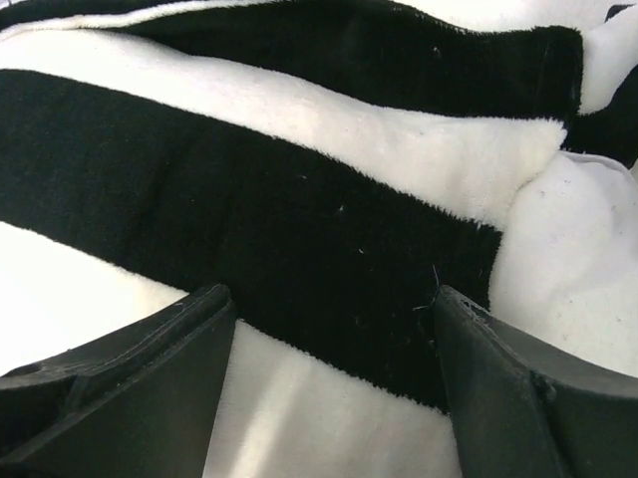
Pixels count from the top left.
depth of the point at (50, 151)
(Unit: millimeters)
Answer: About 154 mm.
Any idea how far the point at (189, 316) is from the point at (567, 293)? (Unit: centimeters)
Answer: About 12.1 cm.
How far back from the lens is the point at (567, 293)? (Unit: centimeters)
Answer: About 14.1 cm.
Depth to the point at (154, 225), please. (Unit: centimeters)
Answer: About 14.7 cm.
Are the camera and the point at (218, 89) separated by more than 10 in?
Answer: No.
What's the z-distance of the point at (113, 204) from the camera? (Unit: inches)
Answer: About 5.8 in.
